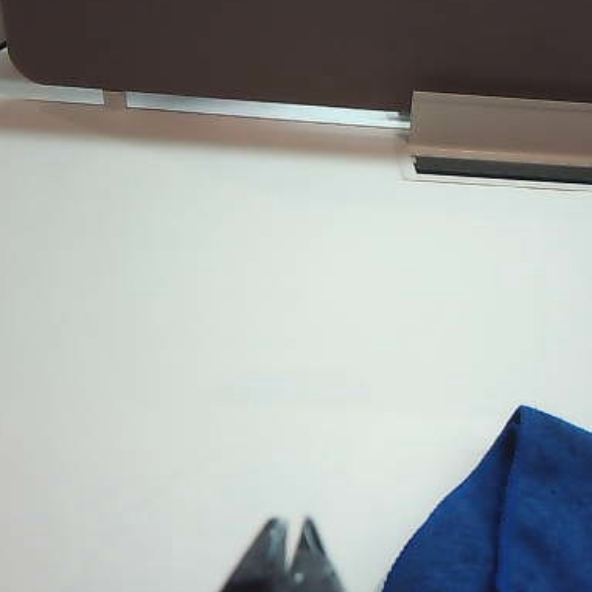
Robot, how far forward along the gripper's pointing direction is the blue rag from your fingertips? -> about 13.2 cm
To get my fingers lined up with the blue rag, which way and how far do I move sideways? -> 9.2 cm right
